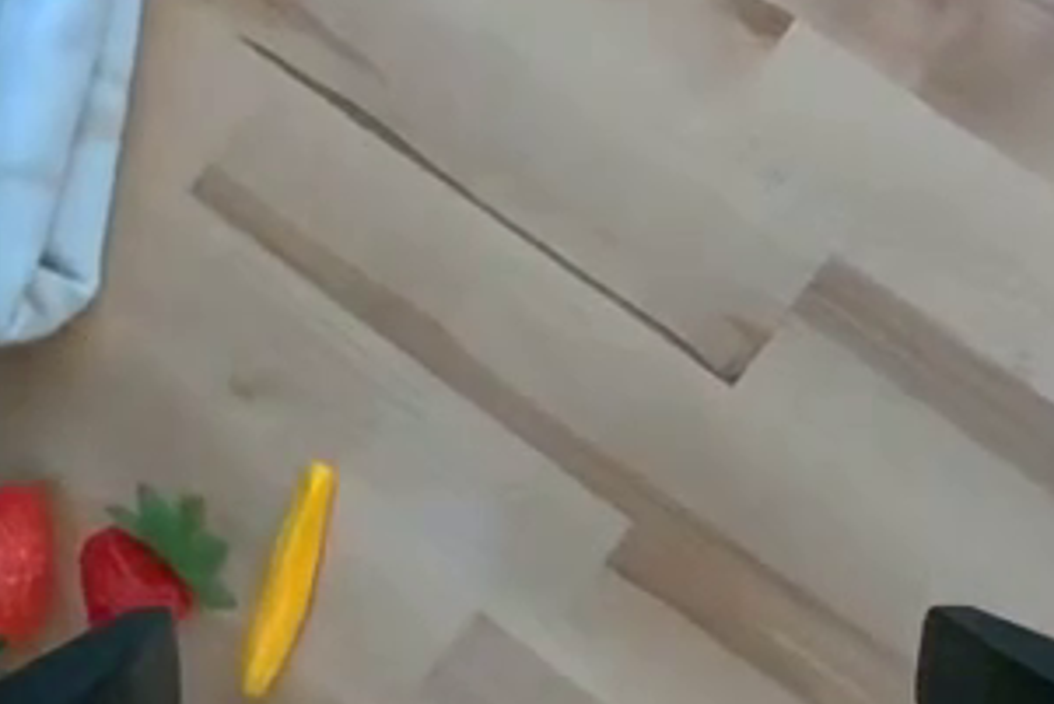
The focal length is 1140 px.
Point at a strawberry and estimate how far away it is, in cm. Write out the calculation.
Pixel: (148, 565)
Edges: (78, 563), (227, 545)
Size in pixels = √((227 − 78)² + (563 − 545)²) = 150 px
Physical size ≈ 4.0 cm
Depth = focal length × physical size / size in pixels = 1140 × 4.0 / 150 = 30.4 cm
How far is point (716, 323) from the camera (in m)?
0.30
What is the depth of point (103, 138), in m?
0.32
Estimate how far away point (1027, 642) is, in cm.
9.7
